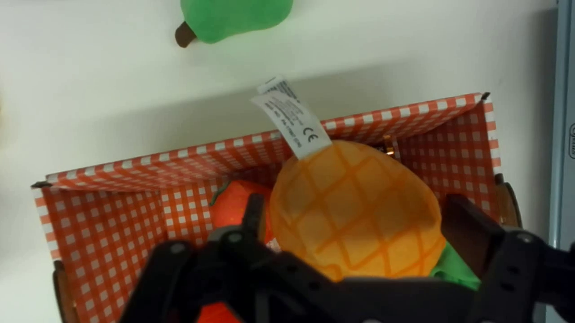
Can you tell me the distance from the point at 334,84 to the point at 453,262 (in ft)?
0.530

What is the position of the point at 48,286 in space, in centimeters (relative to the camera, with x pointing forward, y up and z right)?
(29.4, -11.1, -21.3)

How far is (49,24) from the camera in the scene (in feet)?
0.882

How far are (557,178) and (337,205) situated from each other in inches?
8.81

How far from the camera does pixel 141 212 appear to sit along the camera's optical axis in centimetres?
25.7

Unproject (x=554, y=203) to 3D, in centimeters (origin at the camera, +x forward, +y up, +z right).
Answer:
(26.8, -3.4, 21.6)

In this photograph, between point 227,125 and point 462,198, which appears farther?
point 227,125

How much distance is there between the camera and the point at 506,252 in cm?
10.1

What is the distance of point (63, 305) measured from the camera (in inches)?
7.28

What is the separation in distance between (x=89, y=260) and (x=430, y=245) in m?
0.199

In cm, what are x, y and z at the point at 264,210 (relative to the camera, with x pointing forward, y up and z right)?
(14.9, -2.2, -1.1)

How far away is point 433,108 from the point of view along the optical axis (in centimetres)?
18.3

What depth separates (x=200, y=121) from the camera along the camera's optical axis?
0.919 ft

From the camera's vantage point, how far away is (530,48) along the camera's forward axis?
27.8 cm

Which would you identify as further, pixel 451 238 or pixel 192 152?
pixel 192 152

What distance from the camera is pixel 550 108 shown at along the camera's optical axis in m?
0.285

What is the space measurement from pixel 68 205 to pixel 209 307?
0.109 m

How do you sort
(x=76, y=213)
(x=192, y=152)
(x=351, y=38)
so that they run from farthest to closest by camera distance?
(x=351, y=38) → (x=76, y=213) → (x=192, y=152)

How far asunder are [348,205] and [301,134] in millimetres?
43

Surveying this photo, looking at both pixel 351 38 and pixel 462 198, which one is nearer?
pixel 462 198

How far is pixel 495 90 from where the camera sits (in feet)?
0.925

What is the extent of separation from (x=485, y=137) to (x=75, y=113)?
30.7 cm

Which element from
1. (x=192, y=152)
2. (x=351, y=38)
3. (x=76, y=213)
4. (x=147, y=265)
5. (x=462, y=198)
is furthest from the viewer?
(x=351, y=38)
